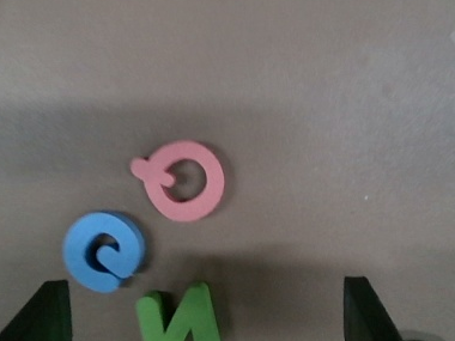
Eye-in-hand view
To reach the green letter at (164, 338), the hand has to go left.
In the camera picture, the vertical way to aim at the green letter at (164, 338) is down.
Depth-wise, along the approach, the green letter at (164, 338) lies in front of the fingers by 20 millimetres.
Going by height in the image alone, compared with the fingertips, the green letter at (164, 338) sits lower.
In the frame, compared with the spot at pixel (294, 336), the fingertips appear higher.
